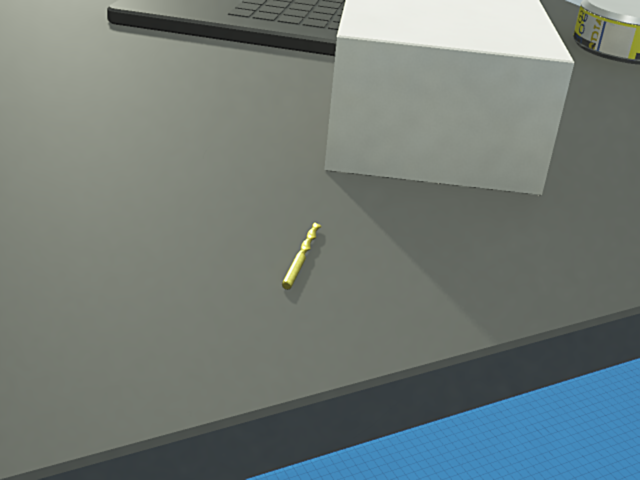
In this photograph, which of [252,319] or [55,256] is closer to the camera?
[252,319]

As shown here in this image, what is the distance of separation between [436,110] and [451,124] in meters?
0.01

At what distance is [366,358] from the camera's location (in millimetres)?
297

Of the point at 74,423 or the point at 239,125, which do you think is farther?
the point at 239,125

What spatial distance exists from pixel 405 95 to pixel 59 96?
209 millimetres

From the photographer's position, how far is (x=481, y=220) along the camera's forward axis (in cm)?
39.6

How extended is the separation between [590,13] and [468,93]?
11.74 inches

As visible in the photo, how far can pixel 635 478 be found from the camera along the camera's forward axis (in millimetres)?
1580

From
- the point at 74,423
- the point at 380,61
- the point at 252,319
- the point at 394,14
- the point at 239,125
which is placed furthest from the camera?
the point at 239,125

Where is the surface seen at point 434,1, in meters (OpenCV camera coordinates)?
(0.064, -0.133, 0.465)

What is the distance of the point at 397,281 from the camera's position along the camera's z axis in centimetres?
34.3

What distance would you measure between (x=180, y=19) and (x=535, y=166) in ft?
1.00

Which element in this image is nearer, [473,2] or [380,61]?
[380,61]

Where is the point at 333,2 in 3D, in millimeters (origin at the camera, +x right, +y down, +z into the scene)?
(11, -191, 673)

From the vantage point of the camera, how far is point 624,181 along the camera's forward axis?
449 millimetres

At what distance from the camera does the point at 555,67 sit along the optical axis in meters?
0.39

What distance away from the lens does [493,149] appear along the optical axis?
16.30 inches

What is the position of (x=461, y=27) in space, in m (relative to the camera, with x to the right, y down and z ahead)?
(0.072, -0.108, 0.423)

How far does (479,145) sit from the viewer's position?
1.357 feet

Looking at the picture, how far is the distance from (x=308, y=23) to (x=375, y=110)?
0.23 metres

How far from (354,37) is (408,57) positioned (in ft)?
0.09

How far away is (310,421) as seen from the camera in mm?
281

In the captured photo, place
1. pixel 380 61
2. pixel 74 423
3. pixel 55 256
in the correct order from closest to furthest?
pixel 74 423 → pixel 55 256 → pixel 380 61
